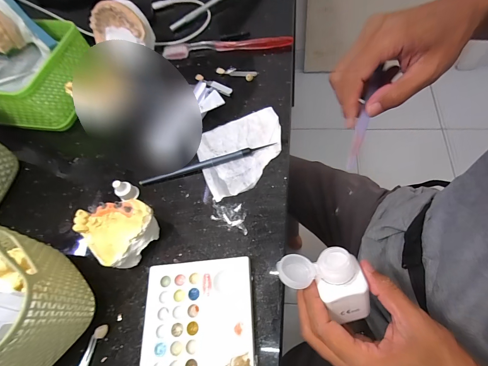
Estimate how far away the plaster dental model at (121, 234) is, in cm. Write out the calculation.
Edges: (73, 230), (159, 230)
True span across the line of sight ~ 8.5 cm
Span in the image = 159 - 73 = 86 px
Focal length ~ 250 px
Distance from the camera = focal length * true span / span in the image = 250 * 8.5 / 86 = 24.7 cm
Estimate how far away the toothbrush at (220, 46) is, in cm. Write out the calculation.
Edges: (162, 53), (293, 39)
True span across the line of sight ~ 19.4 cm
Span in the image = sqrt((293 - 162)**2 + (53 - 39)**2) = 132 px
Distance from the camera = focal length * true span / span in the image = 250 * 19.4 / 132 = 36.7 cm
